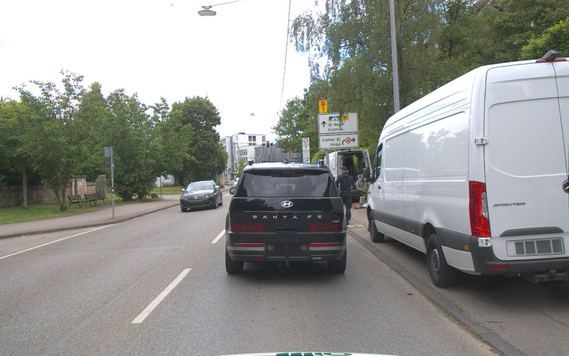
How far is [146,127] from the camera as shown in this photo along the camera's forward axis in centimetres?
3332

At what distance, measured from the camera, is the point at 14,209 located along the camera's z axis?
1044 inches

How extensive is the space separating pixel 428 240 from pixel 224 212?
14.7 meters

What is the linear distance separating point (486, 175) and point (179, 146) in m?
33.4

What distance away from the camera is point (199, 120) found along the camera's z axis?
59339 millimetres

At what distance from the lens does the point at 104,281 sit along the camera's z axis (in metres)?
7.12

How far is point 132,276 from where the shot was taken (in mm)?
7420

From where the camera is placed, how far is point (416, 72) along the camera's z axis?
1925 centimetres

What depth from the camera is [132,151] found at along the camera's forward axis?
108 ft

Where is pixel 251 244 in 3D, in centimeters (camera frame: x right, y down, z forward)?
(-53, 93, 673)

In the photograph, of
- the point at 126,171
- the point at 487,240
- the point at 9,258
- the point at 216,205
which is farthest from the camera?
the point at 126,171

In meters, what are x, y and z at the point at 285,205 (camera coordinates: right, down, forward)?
(-0.05, 0.40, 6.59)

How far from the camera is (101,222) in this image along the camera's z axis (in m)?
19.1

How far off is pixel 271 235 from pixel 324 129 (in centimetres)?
1790

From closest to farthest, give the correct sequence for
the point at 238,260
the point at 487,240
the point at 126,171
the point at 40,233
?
1. the point at 487,240
2. the point at 238,260
3. the point at 40,233
4. the point at 126,171

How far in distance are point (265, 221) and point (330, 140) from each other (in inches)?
697

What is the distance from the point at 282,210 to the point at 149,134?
109 feet

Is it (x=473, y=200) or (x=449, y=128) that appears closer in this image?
(x=473, y=200)

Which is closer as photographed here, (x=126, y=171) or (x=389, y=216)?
(x=389, y=216)

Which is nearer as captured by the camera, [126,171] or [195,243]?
[195,243]

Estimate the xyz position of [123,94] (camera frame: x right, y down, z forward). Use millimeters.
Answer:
(-11079, -5124, 32023)

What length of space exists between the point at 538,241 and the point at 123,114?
30.3 metres

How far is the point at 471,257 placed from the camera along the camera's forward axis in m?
5.41
